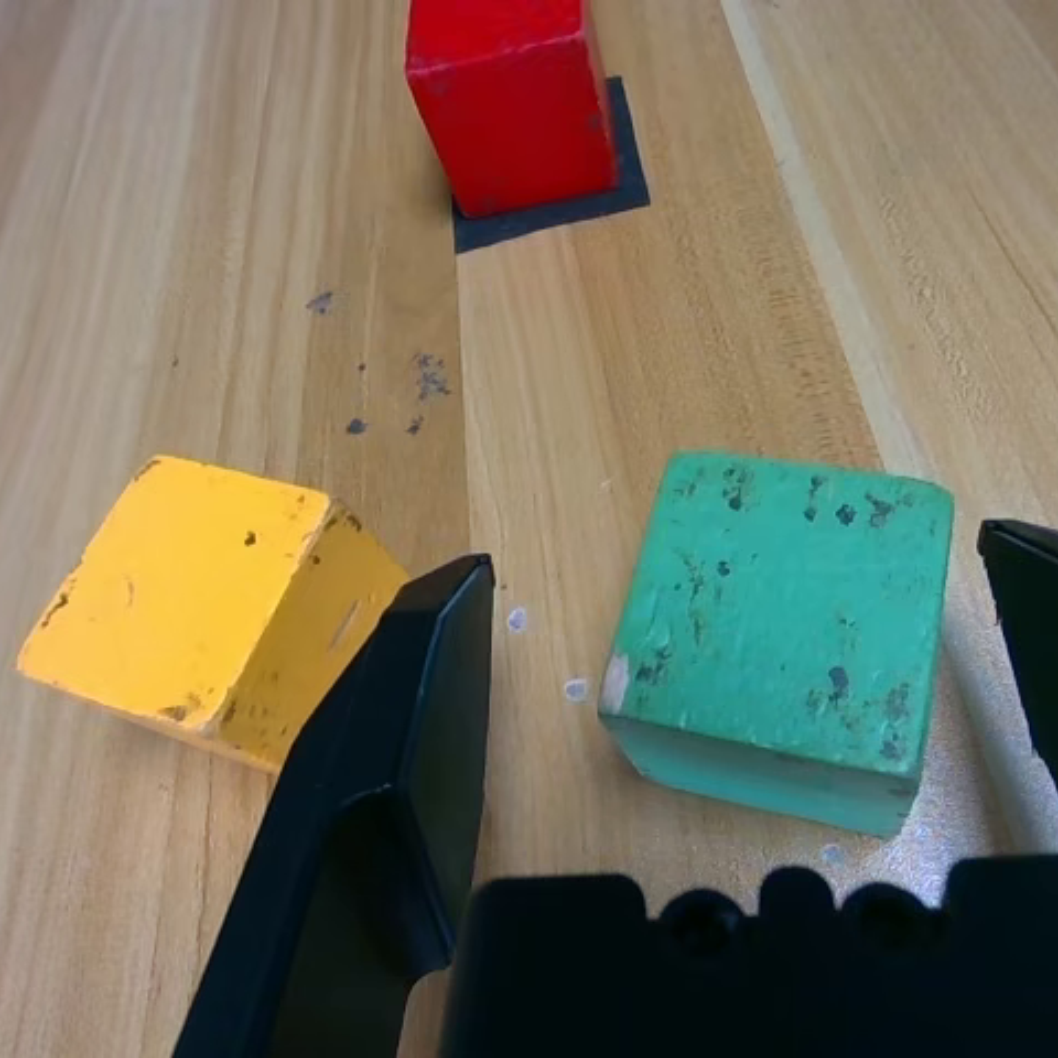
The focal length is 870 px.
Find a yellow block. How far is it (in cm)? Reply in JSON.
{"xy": [228, 589], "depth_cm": 12.8}
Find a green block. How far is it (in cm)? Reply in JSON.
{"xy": [772, 666], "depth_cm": 10.6}
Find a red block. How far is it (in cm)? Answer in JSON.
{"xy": [503, 71], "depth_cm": 18.5}
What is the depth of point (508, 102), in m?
0.19
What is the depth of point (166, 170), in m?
0.25
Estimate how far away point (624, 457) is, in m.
0.17
